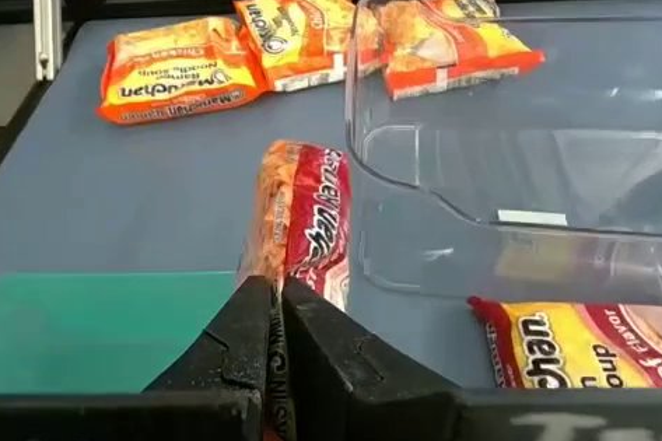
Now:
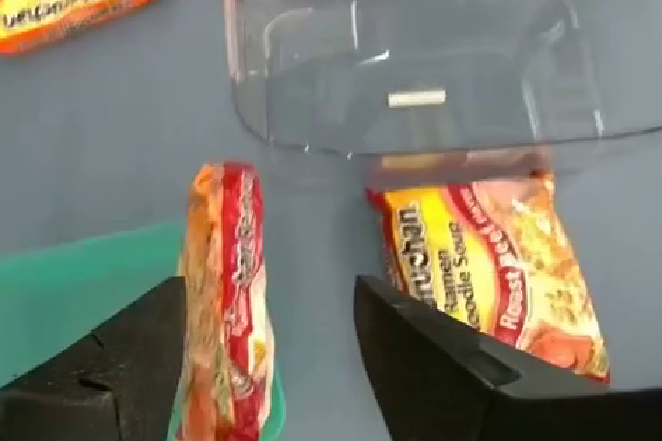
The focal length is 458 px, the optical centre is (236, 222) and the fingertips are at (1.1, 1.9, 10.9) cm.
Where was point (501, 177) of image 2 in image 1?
[658, 306]
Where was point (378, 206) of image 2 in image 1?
[489, 317]
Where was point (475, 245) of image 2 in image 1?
[634, 377]
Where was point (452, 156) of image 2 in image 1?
[590, 263]
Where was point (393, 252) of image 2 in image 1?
[514, 373]
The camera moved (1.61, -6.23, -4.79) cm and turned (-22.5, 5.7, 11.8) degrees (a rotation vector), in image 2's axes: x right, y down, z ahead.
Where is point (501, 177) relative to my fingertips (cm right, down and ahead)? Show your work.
Same point in image 1: (658, 306)
Lens distortion: small
With the camera's turn undone = (658, 306) rotated by (22.5, -5.7, -11.8) degrees = (585, 44)
Shift in y = 44 − 177 = -133 px
Pixels from centre = 44 − 222 = -178 px
Depth = (focal length × move down − pixels from centre × move ahead) / shift = (458 × (-6.23) − (-178) × (-4.79)) / (-133) = (-2853.34 − 852.62) / (-133) = -3705.96 / (-133) = 27.9 cm
Right of the camera ≈ 16.4 cm
Down from the camera ≈ -2.8 cm
Offset = (right, down, depth) − fingertips = (16.4, -2.8, 27.9) − (1.1, 1.9, 10.9) = (15.3, -4.7, 17.0) cm
Would the fingertips close on that exact spot? no
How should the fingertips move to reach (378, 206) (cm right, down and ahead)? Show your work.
Same point in image 1: (489, 317)
Lens distortion: small
With the camera's turn undone = (489, 317) rotated by (22.5, -5.7, -11.8) degrees = (431, 88)
Shift in y = 88 − 206 = -118 px
Pixels from centre = 88 − 222 = -134 px
Depth = (focal length × move down − pixels from centre × move ahead) / shift = (458 × (-6.23) − (-134) × (-4.79)) / (-118) = (-2853.34 − 641.86) / (-118) = -3495.2 / (-118) = 29.6 cm
Right of the camera = (x − centre x) × depth / focal length = (378 − 236) × 29.6 / 458 = 9.2 cm
Down from the camera = (y − centre y) × depth / focal length = (206 − 222) × 29.6 / 458 = -1.0 cm
Offset = (right, down, depth) − fingertips = (9.2, -1.0, 29.6) − (1.1, 1.9, 10.9) = (8.1, -2.9, 18.7) cm
Would the fingertips close on that exact spot? no
